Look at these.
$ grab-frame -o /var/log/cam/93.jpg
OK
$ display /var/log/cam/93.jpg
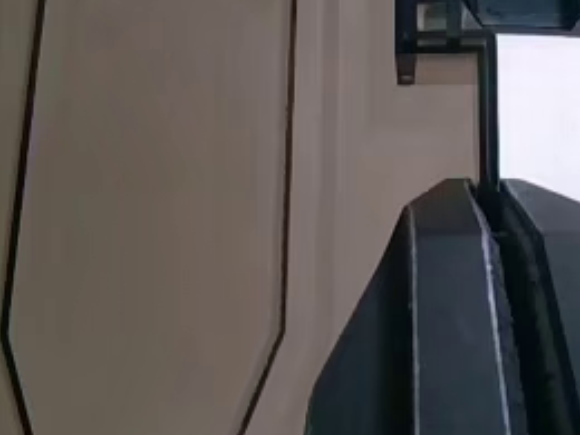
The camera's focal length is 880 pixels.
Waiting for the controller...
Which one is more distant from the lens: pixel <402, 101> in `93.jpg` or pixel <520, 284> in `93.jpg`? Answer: pixel <402, 101> in `93.jpg`
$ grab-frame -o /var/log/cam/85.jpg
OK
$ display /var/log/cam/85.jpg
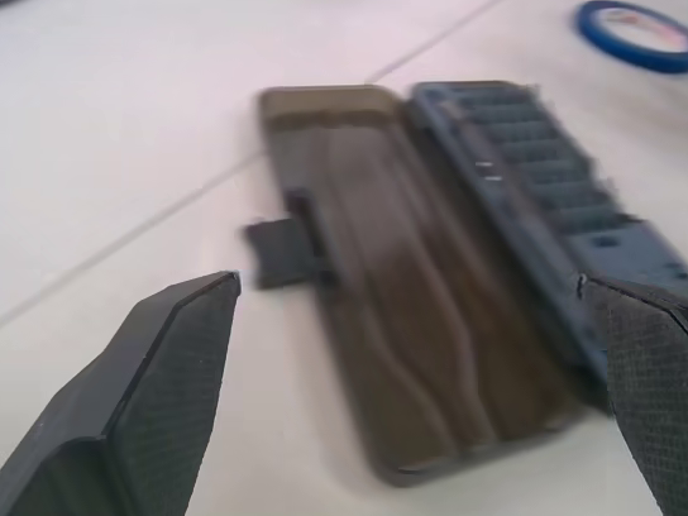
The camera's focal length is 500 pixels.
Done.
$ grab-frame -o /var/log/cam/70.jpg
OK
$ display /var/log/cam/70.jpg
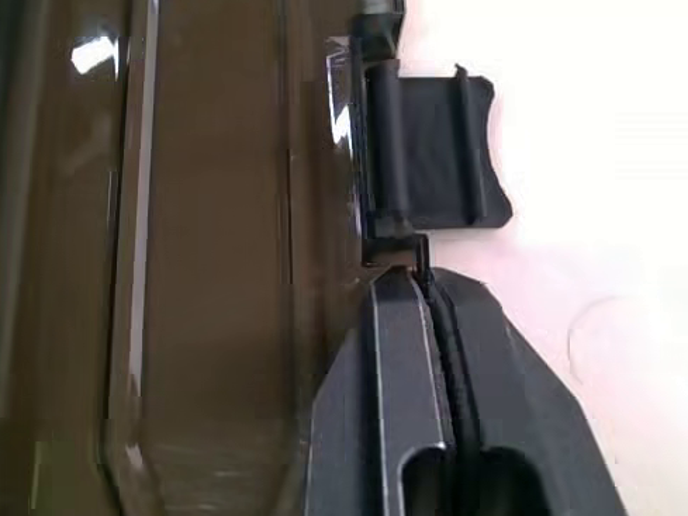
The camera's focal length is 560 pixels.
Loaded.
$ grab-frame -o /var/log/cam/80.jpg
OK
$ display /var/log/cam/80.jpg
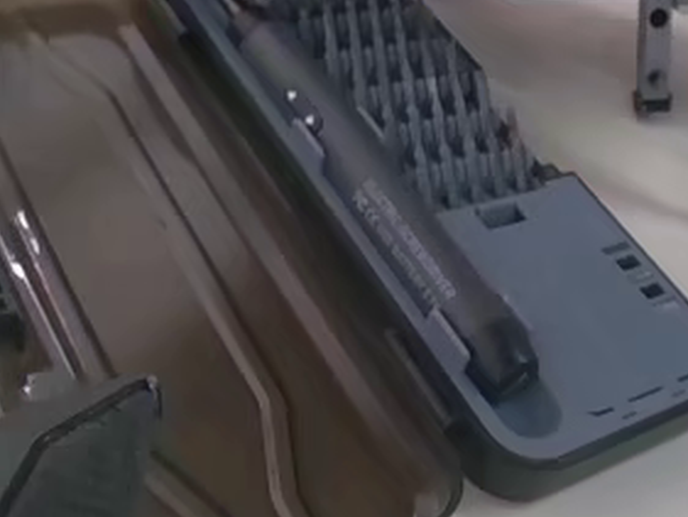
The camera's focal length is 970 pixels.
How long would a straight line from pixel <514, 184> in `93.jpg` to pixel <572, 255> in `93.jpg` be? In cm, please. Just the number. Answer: 2.3
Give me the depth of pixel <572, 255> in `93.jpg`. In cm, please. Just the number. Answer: 7.2
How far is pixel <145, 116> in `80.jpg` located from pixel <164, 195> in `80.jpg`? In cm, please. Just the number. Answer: 3.0
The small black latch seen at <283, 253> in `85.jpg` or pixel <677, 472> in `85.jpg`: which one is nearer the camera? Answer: pixel <677, 472> in `85.jpg`
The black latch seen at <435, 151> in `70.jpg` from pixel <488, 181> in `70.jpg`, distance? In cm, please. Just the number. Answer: 1.2
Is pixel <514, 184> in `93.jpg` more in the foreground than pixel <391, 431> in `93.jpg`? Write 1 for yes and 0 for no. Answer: 0
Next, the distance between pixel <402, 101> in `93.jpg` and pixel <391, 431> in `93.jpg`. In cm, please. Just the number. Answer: 6.6
